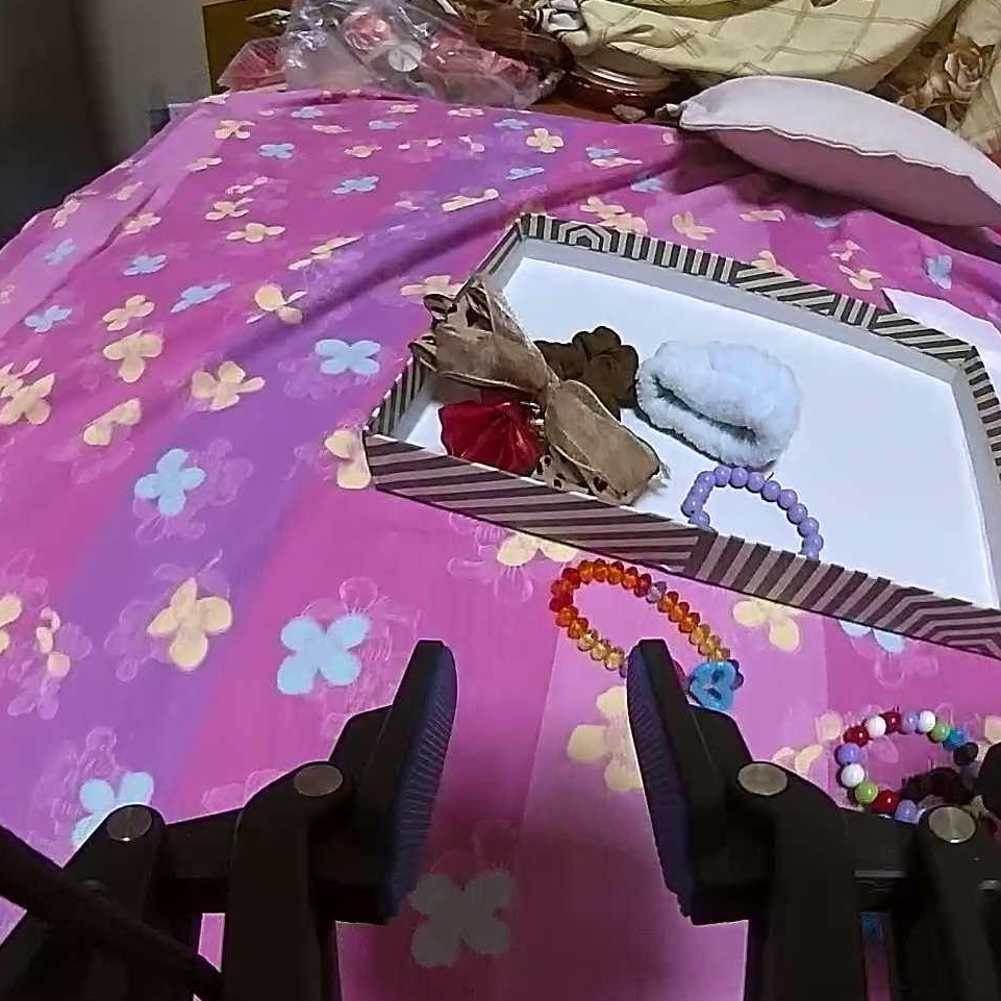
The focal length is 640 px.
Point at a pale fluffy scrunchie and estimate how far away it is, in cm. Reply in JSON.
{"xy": [726, 399], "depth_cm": 30.1}
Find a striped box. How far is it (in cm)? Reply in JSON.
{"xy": [482, 493], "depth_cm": 26.9}
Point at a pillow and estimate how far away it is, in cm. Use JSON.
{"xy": [824, 135], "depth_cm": 46.2}
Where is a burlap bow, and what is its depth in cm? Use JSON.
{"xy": [477, 342], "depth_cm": 27.8}
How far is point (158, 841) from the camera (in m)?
0.062
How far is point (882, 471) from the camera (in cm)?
32.6
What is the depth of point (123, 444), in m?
0.292
